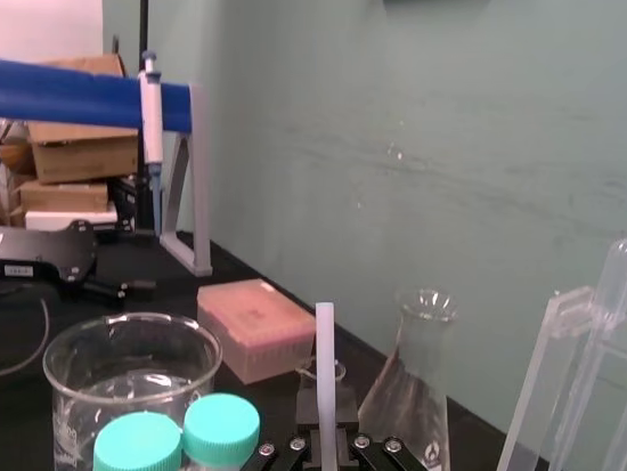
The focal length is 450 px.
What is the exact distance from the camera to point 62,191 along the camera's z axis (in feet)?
5.37

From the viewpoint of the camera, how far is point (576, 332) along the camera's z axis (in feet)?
0.71

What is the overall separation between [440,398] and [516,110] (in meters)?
0.49

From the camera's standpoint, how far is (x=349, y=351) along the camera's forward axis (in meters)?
0.52

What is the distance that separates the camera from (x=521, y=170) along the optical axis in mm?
646

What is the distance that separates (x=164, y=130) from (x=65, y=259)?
0.31 m

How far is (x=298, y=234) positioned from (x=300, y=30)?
18.35 inches

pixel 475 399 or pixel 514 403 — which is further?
pixel 475 399

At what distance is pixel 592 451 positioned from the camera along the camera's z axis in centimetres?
58.5

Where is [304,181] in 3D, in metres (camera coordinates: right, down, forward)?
(-0.021, -0.124, 1.047)

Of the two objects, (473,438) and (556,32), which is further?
(556,32)

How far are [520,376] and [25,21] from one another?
256.6 centimetres

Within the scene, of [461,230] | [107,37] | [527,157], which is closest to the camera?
[527,157]

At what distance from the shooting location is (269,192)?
3.828 feet

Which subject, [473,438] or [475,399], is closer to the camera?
[473,438]

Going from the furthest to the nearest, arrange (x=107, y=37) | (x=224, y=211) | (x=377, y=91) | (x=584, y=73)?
(x=107, y=37) → (x=224, y=211) → (x=377, y=91) → (x=584, y=73)

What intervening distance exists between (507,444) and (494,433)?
0.664 ft

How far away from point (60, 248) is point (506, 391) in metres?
0.64

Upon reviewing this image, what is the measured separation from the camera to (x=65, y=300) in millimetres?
379

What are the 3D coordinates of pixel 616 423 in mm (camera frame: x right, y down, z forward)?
(374, 233, 560)

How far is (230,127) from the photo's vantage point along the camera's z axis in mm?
1308

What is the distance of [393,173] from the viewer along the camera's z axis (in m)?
0.83

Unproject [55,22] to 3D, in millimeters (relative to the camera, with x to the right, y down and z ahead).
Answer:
(-1289, -1065, 2190)
